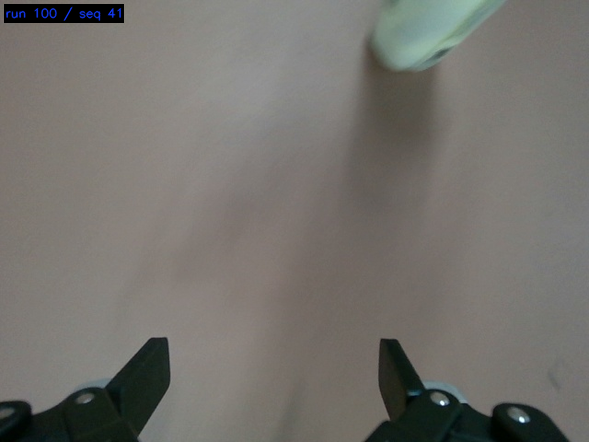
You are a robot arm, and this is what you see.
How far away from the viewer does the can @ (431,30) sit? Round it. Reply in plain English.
Roughly 0.25 metres.
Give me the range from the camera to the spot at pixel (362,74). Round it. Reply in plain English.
The depth is 0.31 metres.
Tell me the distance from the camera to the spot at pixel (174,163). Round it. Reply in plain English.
Its depth is about 0.27 metres.
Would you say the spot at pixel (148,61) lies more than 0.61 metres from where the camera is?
no
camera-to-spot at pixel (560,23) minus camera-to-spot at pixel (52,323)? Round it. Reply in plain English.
The spot at pixel (560,23) sits 0.13 metres further back.
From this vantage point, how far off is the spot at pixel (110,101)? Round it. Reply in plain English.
The spot at pixel (110,101) sits about 0.27 metres away.
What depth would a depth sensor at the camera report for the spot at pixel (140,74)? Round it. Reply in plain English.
That's 0.27 metres.
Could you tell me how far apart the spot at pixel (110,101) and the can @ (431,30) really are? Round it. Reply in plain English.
~0.24 metres
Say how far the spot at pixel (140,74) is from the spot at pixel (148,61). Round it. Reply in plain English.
approx 0.01 metres
